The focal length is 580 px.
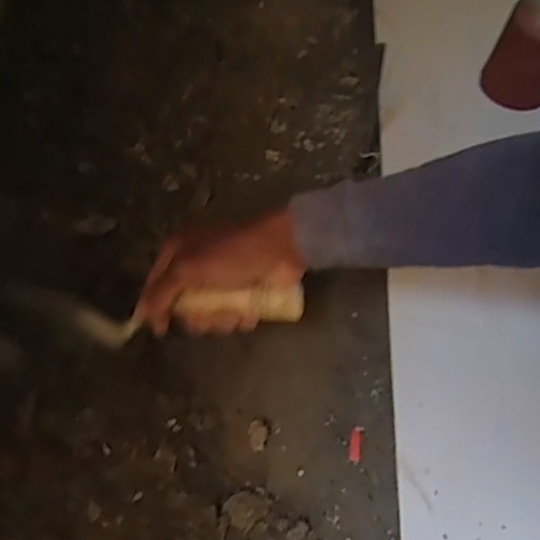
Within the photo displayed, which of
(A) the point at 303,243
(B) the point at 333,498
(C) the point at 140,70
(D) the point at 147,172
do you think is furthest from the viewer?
(C) the point at 140,70

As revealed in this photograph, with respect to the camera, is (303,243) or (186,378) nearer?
(303,243)

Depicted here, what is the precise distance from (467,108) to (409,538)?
528 millimetres

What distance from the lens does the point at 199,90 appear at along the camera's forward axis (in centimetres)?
75.5

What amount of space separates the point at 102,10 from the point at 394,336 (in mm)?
595

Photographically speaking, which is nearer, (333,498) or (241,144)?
(333,498)

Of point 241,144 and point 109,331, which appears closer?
point 109,331

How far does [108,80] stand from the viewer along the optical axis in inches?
29.53

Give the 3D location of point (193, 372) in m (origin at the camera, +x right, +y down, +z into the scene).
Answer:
(-0.072, 0.096, 0.544)

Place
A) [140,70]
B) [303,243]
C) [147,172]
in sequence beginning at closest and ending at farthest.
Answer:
[303,243]
[147,172]
[140,70]

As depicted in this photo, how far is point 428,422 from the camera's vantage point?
528 mm

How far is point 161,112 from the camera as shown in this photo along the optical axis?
74.1cm

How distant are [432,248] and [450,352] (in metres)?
0.17

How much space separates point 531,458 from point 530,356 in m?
0.10

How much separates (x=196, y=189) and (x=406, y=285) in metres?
0.27

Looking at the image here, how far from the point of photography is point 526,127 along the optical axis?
2.510 feet

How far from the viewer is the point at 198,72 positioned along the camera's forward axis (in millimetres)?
779

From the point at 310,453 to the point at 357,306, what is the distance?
15.8 centimetres

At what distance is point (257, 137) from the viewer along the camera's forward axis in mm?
727

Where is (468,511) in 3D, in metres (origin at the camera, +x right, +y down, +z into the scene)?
(0.168, 0.205, 0.489)

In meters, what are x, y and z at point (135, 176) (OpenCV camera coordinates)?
(-0.159, -0.110, 0.682)

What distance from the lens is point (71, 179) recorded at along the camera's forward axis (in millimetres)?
671

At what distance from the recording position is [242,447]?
0.52 metres
